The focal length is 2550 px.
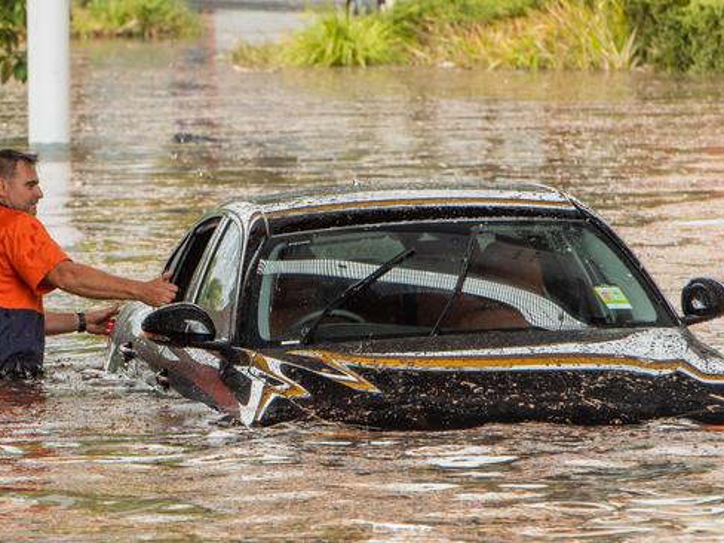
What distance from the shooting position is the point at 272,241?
1014 centimetres

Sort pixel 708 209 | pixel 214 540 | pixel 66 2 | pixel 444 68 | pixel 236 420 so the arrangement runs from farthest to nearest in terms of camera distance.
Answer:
1. pixel 444 68
2. pixel 66 2
3. pixel 708 209
4. pixel 236 420
5. pixel 214 540

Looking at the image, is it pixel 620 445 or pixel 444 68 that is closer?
pixel 620 445

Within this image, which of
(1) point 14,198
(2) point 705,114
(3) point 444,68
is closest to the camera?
(1) point 14,198

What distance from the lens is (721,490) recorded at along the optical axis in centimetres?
881

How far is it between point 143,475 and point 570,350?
5.44ft

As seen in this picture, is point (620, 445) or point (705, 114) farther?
point (705, 114)

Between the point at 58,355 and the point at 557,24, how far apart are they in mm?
36349

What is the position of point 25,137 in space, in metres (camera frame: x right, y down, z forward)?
(-4.40, -1.76, 33.35)

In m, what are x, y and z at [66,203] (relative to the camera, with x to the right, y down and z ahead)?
(-2.77, -0.63, 23.89)

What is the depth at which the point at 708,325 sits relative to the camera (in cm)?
1475

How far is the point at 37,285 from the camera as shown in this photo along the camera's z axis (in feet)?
38.3

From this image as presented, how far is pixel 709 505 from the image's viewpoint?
8.53 metres

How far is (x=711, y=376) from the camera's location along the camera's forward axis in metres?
9.45

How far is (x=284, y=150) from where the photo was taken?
99.0 ft

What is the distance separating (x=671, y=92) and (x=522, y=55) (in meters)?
8.44

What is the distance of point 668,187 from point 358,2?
1621 inches

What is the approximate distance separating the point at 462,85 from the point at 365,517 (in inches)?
1430

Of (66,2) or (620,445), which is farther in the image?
(66,2)

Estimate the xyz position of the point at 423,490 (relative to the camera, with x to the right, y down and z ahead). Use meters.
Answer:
(0.21, 0.76, 8.85)

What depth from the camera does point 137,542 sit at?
7992 millimetres

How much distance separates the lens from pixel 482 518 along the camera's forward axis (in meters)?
8.32

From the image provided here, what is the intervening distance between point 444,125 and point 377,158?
18.8 ft
